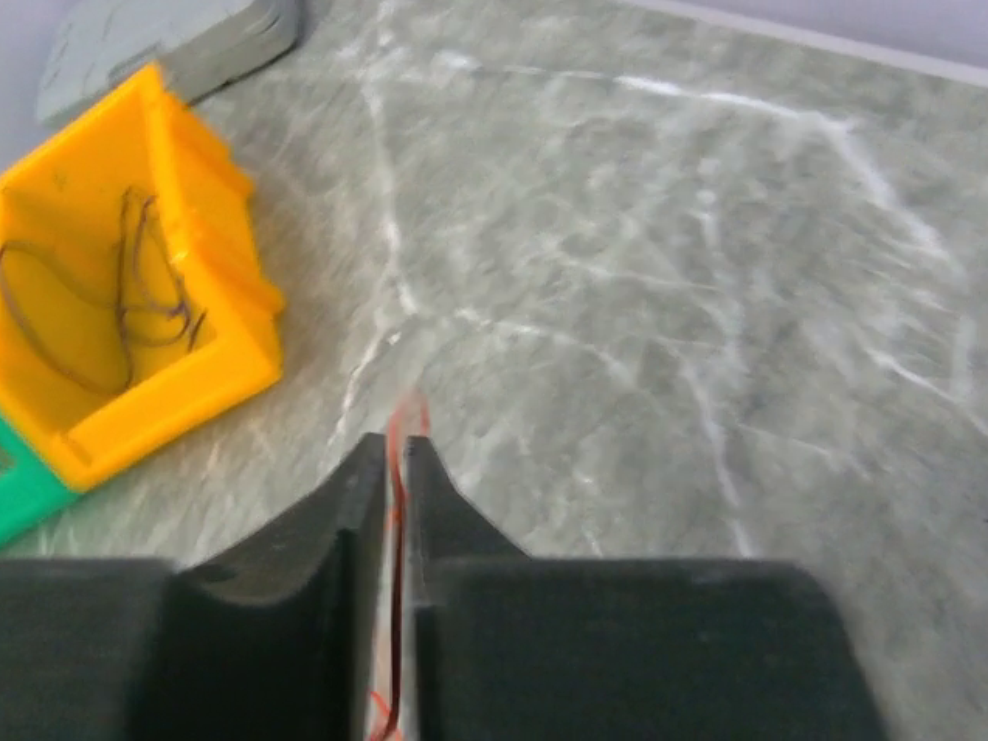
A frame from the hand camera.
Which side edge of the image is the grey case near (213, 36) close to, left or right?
Left
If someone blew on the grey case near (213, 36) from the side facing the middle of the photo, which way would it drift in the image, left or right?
Left
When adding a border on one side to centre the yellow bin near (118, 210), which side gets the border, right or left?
Left
